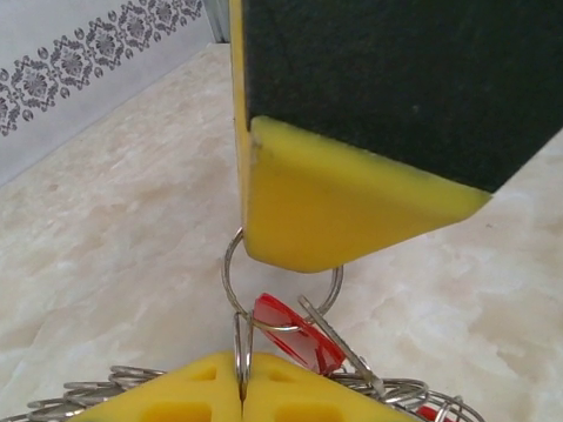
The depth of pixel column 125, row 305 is 12.4 inches.
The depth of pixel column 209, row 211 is 15.0 inches.
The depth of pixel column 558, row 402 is 8.3 inches.
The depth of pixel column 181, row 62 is 29.2 inches.
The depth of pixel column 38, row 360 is 11.5 inches.
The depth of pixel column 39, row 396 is 10.6 inches.
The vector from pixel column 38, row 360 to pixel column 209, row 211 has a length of 6.6 inches.
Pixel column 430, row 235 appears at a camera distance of 12.0 inches.
